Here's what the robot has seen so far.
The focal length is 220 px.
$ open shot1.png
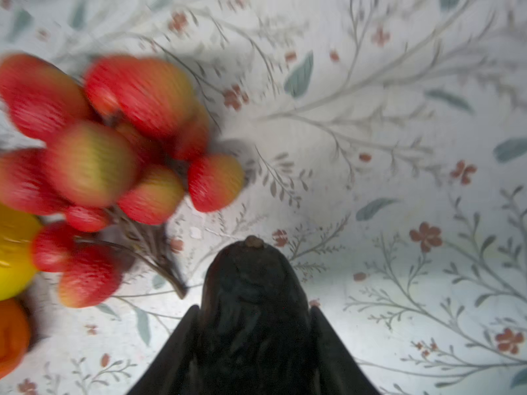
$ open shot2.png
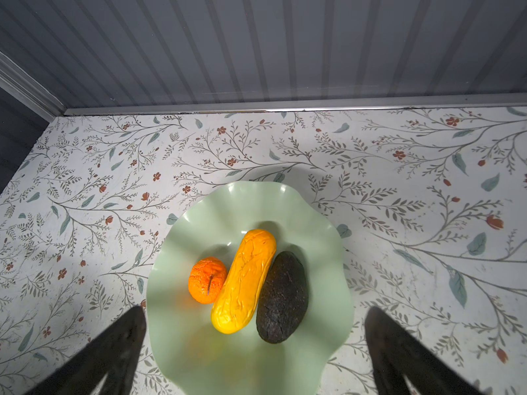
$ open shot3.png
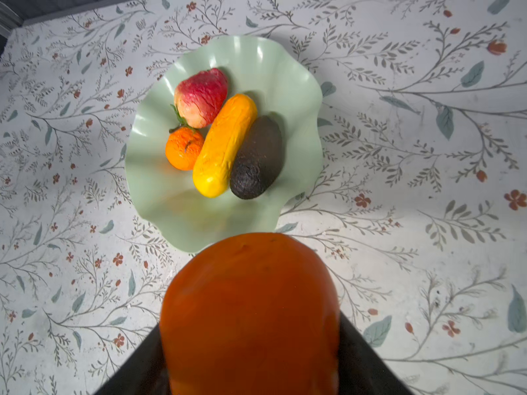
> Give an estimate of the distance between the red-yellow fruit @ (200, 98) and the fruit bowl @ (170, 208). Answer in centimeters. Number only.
12.0
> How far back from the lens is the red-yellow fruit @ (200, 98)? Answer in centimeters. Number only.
23.7
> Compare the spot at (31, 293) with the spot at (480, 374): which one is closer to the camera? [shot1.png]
spot at (480, 374)
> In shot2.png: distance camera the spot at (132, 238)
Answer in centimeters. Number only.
36.3
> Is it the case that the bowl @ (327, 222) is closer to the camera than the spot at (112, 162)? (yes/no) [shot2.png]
yes
